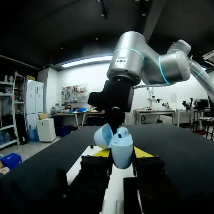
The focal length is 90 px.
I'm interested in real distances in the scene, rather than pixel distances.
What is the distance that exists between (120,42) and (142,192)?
0.317 meters

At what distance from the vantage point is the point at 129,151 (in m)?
0.095

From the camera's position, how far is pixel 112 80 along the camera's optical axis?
0.773ft

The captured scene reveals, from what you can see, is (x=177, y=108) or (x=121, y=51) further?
(x=177, y=108)

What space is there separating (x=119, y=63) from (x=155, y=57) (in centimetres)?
13.2

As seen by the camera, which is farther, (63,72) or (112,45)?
(63,72)

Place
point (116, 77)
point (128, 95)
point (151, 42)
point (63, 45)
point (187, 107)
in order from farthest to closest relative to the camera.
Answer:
point (63, 45) → point (151, 42) → point (187, 107) → point (116, 77) → point (128, 95)

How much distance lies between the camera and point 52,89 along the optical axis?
10.896ft

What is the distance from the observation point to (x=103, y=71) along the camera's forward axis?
3.226 m

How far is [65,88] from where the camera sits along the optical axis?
11.381ft

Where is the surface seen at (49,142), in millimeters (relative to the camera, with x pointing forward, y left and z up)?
(2163, 1664, -939)

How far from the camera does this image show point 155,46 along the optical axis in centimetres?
242.9

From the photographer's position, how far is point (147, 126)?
59.5cm

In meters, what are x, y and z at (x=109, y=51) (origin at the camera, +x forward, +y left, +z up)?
(2.773, -0.006, 1.881)

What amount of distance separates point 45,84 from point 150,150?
3.895 meters

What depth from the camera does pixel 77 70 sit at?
3414 millimetres

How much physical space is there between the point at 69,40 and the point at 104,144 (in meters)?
3.796

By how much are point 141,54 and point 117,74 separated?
3.74 inches

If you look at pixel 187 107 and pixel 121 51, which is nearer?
pixel 121 51

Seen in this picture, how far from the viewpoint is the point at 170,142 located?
0.961 feet

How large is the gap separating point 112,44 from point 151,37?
1.329 metres

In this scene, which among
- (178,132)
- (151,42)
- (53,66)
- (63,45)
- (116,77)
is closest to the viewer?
(116,77)

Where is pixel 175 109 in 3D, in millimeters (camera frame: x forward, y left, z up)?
(2214, -1972, -48)
